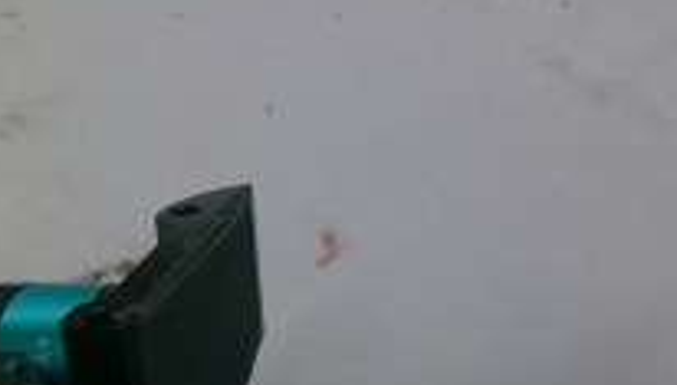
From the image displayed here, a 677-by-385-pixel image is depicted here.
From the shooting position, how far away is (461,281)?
0.168 metres

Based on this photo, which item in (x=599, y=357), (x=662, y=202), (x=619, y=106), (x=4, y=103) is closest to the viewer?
(x=599, y=357)

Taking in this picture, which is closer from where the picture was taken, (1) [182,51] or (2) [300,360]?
(2) [300,360]

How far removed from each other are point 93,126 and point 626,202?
0.152m

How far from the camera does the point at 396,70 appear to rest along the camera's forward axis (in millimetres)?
221

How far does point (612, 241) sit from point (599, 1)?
104mm

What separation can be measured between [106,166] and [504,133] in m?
0.111

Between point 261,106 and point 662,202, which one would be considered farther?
point 261,106

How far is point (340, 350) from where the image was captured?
16.0 cm

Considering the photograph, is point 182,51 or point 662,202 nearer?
point 662,202

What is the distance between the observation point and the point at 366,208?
0.611 ft

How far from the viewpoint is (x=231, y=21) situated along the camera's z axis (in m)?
0.245

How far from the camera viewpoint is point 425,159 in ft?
0.642

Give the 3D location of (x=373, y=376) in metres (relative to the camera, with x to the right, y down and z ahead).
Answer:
(0.008, 0.040, 0.155)

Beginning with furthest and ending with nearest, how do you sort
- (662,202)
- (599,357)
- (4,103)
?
1. (4,103)
2. (662,202)
3. (599,357)

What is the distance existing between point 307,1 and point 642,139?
12.2cm

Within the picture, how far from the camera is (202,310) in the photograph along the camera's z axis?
8.5cm

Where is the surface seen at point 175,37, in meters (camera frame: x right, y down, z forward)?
(-0.052, -0.050, 0.241)

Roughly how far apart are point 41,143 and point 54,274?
1.91 inches

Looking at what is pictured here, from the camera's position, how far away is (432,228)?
179 millimetres

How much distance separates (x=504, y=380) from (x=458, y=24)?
0.127 meters

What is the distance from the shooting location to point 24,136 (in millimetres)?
217

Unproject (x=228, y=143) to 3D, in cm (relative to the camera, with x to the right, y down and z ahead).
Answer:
(-3.0, -1.4, 20.7)
